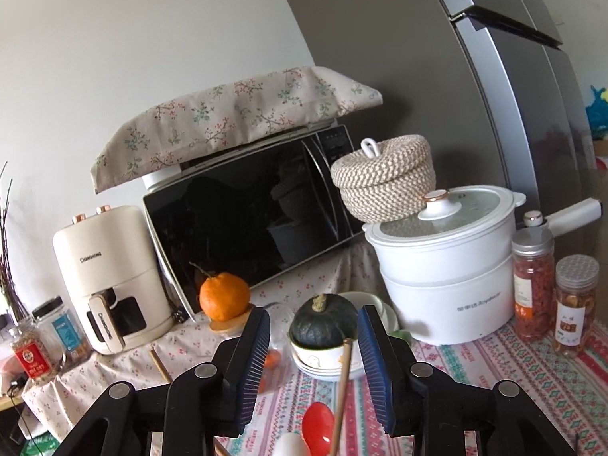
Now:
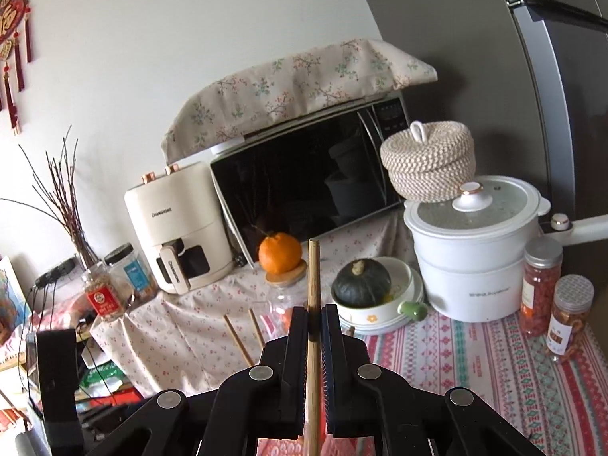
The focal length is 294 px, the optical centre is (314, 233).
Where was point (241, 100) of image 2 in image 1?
[179, 126]
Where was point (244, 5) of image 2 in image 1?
[187, 46]
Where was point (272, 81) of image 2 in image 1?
[213, 106]
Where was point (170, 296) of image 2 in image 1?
[105, 358]
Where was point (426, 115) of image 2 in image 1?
hidden
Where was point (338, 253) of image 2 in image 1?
[290, 300]
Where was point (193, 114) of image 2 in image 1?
[128, 139]
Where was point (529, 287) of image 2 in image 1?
[524, 283]
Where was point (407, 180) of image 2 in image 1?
[365, 196]
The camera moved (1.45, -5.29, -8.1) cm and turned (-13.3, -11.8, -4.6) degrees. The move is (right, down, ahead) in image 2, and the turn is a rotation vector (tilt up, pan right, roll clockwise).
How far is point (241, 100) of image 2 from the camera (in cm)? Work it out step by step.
Same point in image 1: (179, 126)
Lens distortion: too large to triangulate
Depth ≈ 52.7 cm
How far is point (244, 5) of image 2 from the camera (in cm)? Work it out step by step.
Same point in image 1: (187, 46)
Lens distortion: too large to triangulate
Depth ≈ 74.2 cm
